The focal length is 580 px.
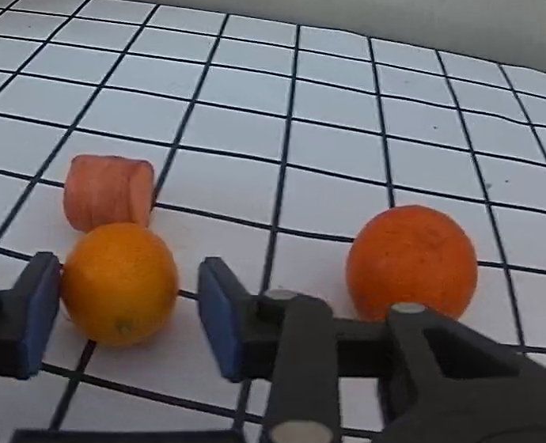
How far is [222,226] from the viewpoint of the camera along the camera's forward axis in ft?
0.724

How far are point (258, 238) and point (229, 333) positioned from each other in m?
0.112

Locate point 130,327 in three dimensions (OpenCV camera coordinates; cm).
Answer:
(-3.3, 2.6, 13.9)

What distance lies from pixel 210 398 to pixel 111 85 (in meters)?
0.181

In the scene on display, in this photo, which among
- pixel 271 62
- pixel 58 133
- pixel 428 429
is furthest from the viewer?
pixel 271 62

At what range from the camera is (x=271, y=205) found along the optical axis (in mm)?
234

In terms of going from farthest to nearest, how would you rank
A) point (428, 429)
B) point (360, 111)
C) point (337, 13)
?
point (337, 13) > point (360, 111) > point (428, 429)

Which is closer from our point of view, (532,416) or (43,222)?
(532,416)

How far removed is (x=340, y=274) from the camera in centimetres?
21.1

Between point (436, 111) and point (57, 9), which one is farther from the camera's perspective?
point (57, 9)

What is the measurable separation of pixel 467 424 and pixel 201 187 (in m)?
0.182

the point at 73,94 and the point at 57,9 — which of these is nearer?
the point at 73,94

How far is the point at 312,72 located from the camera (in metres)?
0.326

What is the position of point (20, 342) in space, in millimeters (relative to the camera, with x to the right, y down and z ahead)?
(-40, 21, 90)

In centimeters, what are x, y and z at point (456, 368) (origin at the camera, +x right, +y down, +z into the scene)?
(2.9, 2.3, 8.8)

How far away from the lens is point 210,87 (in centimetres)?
29.8

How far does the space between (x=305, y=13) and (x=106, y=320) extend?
0.323 meters

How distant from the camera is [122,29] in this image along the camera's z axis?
337 mm

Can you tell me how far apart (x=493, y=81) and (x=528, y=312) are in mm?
197

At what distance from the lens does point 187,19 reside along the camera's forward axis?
0.360m

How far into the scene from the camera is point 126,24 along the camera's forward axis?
0.343 m

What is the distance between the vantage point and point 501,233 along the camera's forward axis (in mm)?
243

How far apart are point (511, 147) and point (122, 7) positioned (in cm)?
25.9
